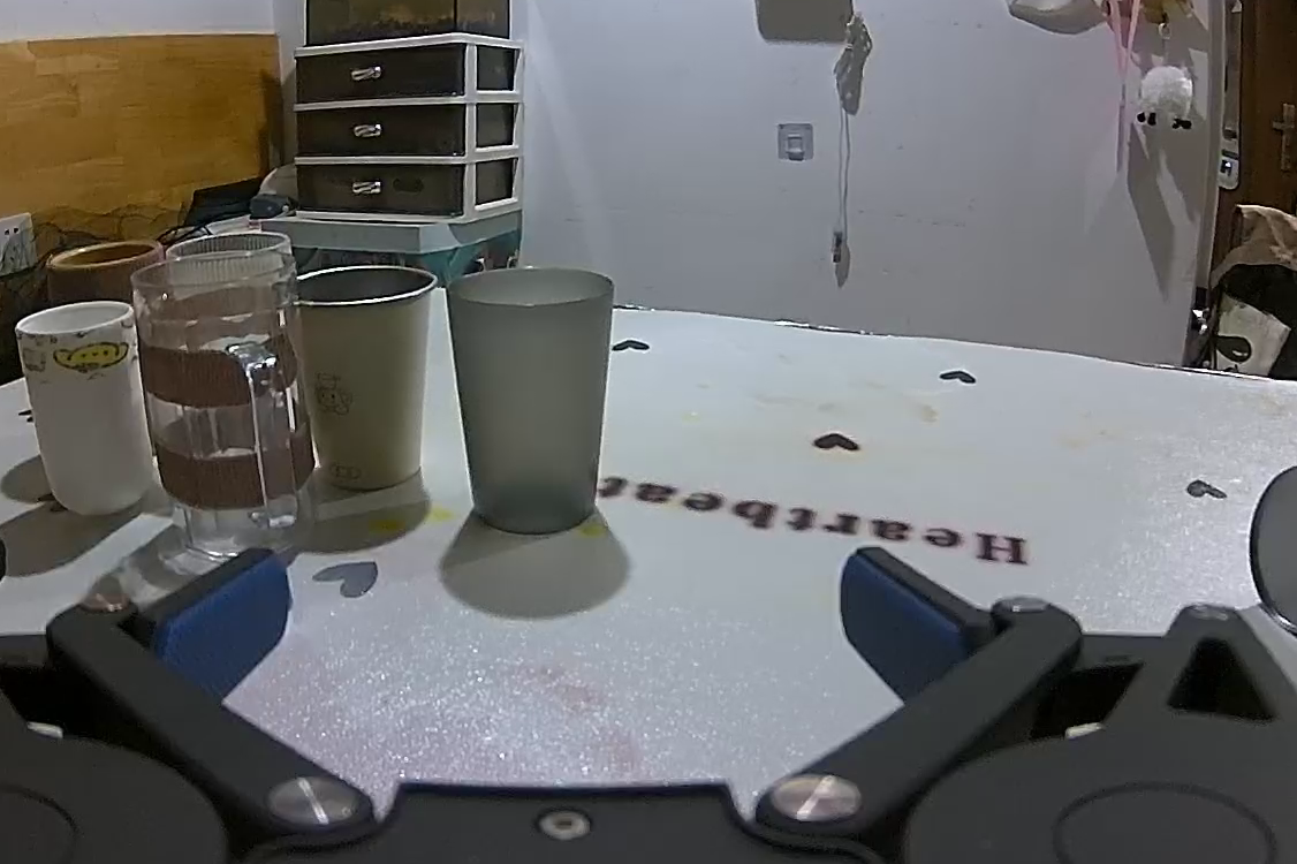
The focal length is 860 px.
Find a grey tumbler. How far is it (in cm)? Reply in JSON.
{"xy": [530, 335], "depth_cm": 35.8}
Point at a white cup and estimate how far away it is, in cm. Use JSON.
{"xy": [82, 346], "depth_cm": 35.4}
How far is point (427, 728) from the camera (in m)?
0.259
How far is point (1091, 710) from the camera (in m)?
0.075
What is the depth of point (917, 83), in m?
1.143
